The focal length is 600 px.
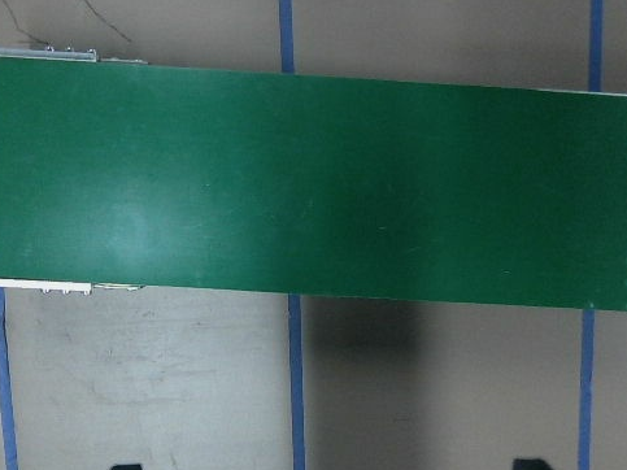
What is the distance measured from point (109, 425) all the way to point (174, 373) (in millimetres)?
71

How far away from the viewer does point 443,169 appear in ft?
1.386

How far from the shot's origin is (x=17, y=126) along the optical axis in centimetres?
40.2

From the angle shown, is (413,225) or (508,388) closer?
(413,225)

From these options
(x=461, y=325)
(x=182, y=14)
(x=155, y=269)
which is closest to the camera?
(x=155, y=269)

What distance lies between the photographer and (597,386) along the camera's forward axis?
51.6 cm

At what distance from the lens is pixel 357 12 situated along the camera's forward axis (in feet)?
1.581

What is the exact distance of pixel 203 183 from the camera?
0.412m

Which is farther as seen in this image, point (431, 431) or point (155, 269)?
point (431, 431)

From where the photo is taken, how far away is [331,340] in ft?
1.636

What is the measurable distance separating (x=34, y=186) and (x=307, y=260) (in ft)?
0.640

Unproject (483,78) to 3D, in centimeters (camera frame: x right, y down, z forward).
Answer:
(13.5, -12.5, 49.2)

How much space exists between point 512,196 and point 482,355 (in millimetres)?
151

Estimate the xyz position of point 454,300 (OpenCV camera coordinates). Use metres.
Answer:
(0.099, 0.046, 0.427)

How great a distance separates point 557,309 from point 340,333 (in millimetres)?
181

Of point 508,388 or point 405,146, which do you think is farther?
point 508,388

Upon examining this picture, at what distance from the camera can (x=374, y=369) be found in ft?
1.649

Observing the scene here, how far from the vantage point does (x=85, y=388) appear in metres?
0.488

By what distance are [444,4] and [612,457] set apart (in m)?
0.404

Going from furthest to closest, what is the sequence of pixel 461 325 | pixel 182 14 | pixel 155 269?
1. pixel 461 325
2. pixel 182 14
3. pixel 155 269

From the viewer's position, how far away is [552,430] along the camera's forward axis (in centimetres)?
51.6

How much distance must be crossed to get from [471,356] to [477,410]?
0.047 metres

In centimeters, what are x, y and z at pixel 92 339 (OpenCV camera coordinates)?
(-18.3, 8.7, 48.6)
